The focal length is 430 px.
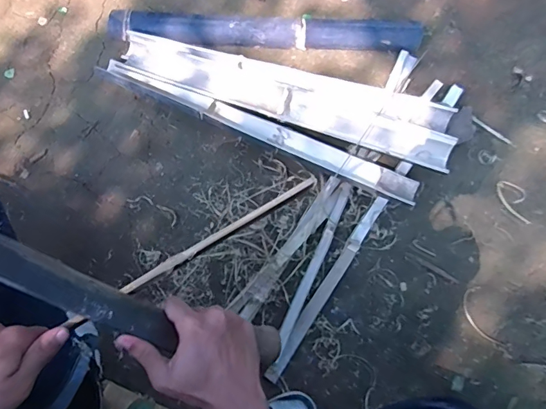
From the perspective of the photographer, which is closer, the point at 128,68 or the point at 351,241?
the point at 351,241

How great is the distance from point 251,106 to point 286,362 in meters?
0.64

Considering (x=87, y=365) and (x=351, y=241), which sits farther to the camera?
(x=351, y=241)

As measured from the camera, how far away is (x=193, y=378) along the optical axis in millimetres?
375

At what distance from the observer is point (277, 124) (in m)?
1.14

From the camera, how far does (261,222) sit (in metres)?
1.08

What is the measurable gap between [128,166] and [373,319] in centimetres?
72.1

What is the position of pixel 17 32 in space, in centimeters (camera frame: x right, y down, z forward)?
(-80.2, -54.1, 124.3)

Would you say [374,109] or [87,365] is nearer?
[87,365]

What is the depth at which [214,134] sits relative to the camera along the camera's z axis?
1.17 meters

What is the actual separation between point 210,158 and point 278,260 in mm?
338

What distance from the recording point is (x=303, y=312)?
101.0cm

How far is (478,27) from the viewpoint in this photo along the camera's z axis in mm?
1365

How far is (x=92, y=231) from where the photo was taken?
1052 mm

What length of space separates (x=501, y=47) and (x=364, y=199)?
679 millimetres

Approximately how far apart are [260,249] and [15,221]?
0.63 metres

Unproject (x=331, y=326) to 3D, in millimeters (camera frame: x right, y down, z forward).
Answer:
(127, 274, 1012)

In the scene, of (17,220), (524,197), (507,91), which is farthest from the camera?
(507,91)

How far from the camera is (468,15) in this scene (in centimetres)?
138.2

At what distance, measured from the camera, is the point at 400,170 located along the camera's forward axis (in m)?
1.15

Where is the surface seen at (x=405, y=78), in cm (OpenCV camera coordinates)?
(35.7, -34.6, 122.6)

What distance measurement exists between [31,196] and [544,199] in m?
1.31

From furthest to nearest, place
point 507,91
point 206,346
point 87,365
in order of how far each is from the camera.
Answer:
point 507,91 → point 87,365 → point 206,346
